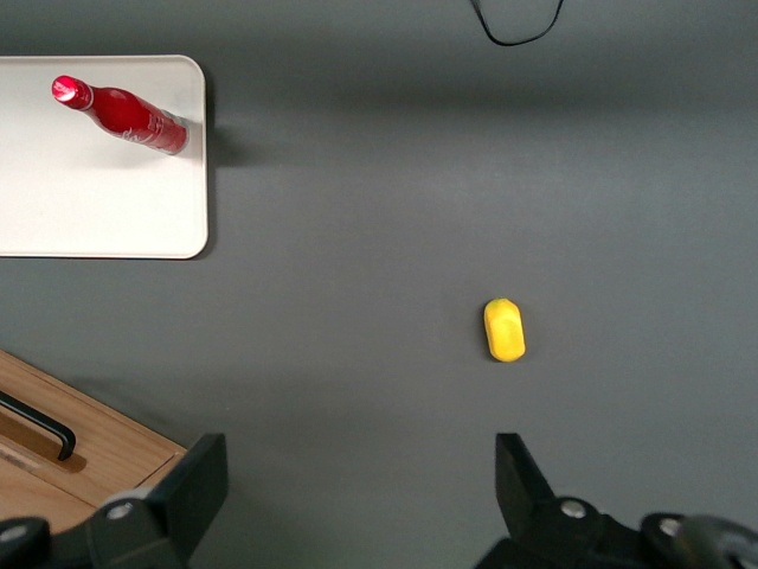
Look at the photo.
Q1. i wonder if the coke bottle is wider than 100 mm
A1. no

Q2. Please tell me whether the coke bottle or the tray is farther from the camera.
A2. the tray

